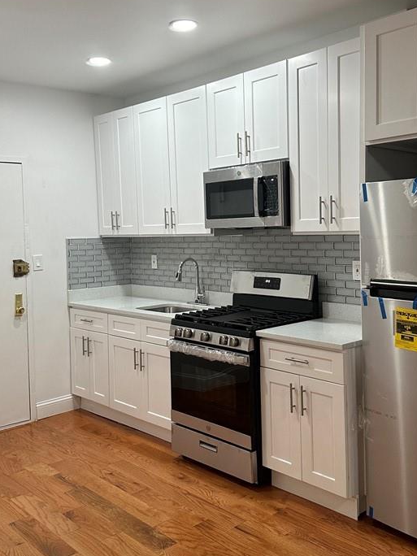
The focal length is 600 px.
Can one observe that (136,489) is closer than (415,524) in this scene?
No

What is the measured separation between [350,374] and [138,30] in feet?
7.44

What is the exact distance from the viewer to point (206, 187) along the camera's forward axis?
3.99 metres

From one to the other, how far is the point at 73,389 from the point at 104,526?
2070mm

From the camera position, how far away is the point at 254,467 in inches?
132

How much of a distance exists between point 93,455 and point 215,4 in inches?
114

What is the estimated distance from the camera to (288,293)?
12.5ft

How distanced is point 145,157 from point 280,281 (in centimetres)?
149

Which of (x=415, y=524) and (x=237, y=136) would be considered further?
(x=237, y=136)

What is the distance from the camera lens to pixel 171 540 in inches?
115

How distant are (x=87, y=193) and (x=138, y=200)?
0.66m

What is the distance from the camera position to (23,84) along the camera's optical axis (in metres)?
4.67

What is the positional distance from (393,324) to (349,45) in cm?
147

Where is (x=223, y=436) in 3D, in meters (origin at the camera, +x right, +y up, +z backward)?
(0.09, -0.92, -3.51)

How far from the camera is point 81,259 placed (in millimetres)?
5106

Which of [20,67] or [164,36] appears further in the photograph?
[20,67]

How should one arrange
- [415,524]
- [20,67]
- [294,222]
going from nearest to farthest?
[415,524] → [294,222] → [20,67]

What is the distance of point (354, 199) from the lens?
3.09 metres

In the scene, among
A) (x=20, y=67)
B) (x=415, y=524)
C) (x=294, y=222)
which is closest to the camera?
(x=415, y=524)

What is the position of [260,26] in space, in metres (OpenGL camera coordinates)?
(0.30, 1.46, -3.38)

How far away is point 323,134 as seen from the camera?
3214 millimetres

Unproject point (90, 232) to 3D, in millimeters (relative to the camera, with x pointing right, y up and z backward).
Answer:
(-1003, 397, -5153)

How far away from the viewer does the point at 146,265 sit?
17.3ft
